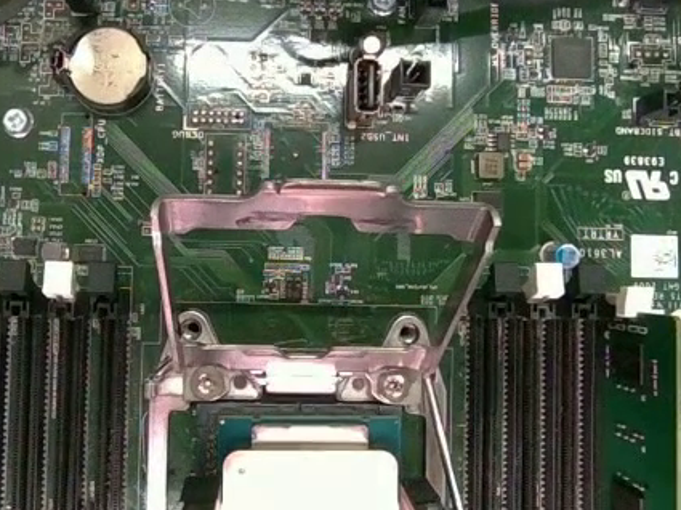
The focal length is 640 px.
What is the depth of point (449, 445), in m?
0.162
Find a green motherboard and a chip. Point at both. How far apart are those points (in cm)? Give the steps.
Green motherboard: pixel (603, 117), depth ≈ 17.0 cm
Chip: pixel (571, 53), depth ≈ 17.0 cm
Gap across the image ≈ 1.9 cm
Depth gap = 17.0 - 17.0 = 0.0 cm
Total distance = √(gap across the image² + depth gap²) = √(1.9² + 0.0²) = 1.9 cm
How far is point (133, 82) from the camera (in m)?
0.160
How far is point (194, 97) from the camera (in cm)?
16.6
